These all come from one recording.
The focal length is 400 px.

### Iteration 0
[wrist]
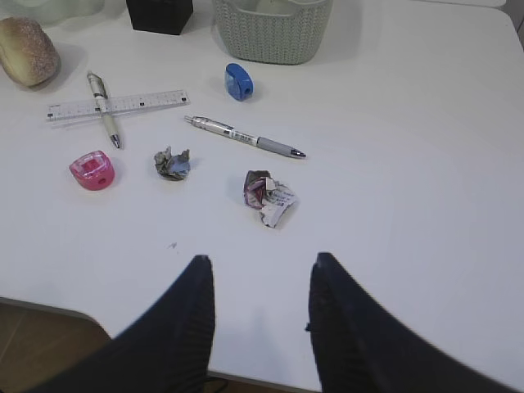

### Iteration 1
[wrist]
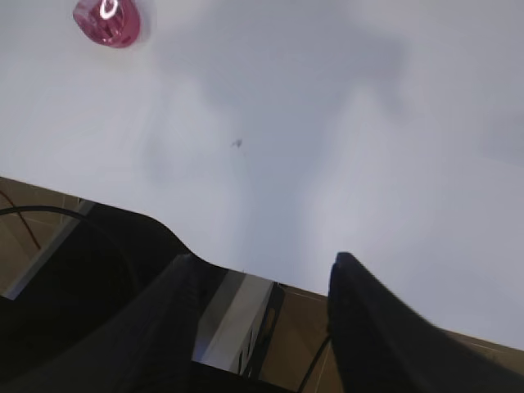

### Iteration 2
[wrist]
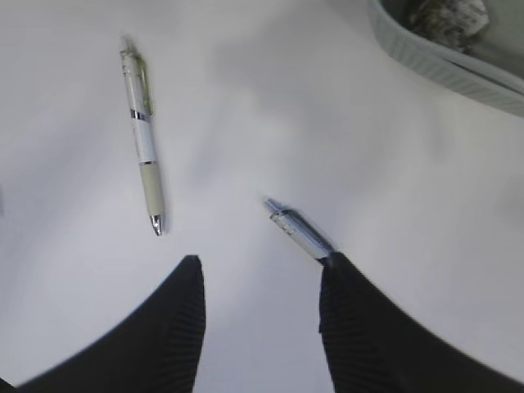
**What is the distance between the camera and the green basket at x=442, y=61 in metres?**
0.189

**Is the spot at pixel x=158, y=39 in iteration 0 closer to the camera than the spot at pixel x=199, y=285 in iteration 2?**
No

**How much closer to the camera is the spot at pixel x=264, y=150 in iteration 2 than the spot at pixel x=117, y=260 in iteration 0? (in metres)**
0.074

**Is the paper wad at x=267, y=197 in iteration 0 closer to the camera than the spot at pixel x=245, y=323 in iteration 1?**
Yes

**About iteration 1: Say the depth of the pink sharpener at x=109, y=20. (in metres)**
0.270

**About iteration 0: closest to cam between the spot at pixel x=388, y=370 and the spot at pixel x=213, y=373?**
spot at pixel x=388, y=370

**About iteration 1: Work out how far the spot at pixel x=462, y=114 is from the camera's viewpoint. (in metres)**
0.265

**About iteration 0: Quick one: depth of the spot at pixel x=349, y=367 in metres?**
0.078

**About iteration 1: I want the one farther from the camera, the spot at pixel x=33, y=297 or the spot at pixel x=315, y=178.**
spot at pixel x=33, y=297

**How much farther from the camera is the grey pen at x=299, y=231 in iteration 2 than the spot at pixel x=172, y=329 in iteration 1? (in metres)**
0.188

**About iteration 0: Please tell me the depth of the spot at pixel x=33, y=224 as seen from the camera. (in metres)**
0.388

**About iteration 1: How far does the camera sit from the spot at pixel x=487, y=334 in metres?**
0.291

